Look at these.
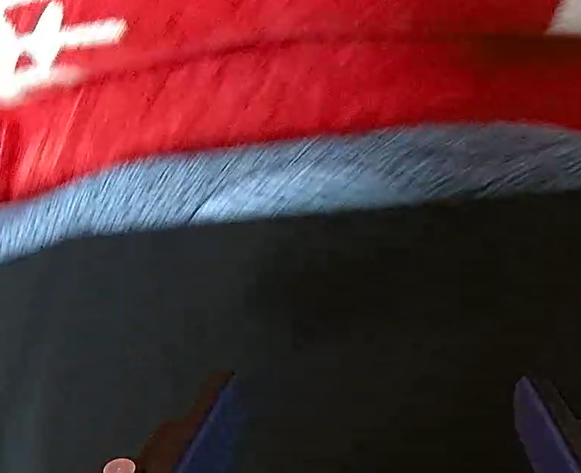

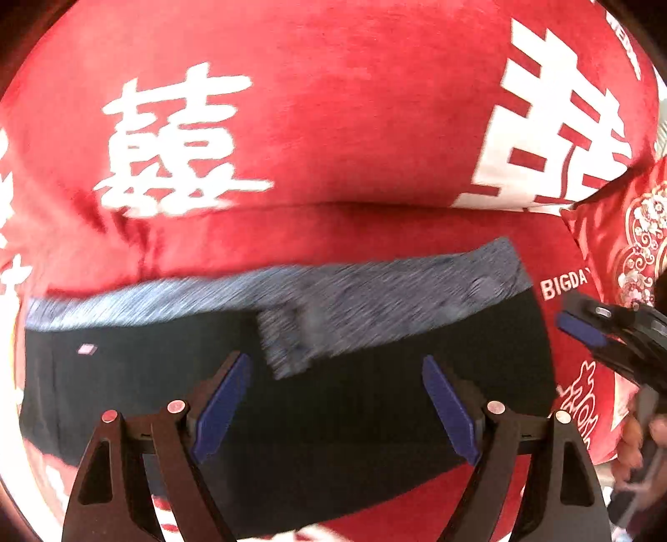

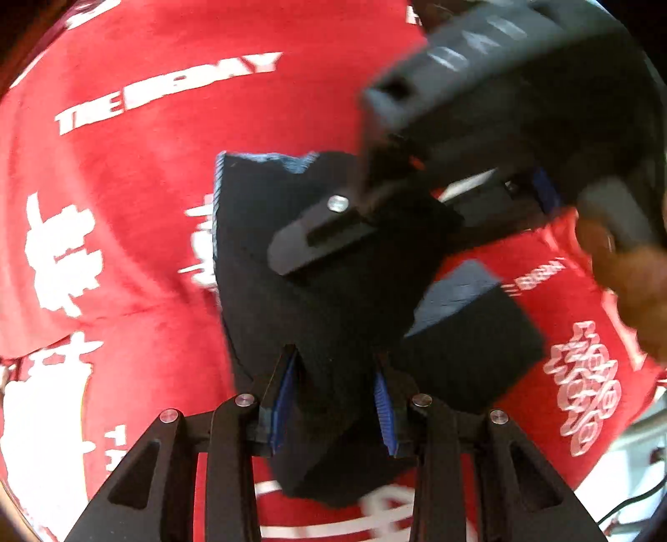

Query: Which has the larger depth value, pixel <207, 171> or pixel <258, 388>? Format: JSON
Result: {"estimate": "pixel <207, 171>"}
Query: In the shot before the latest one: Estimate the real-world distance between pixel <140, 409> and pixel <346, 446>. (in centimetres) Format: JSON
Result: {"estimate_cm": 16.2}
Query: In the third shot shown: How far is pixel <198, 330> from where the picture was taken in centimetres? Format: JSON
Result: {"estimate_cm": 32.2}
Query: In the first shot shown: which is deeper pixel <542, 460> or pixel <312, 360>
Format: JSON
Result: {"estimate": "pixel <312, 360>"}
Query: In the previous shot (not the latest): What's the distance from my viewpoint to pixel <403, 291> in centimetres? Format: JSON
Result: {"estimate_cm": 19.4}
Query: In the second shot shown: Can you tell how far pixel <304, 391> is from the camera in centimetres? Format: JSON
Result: {"estimate_cm": 16.1}
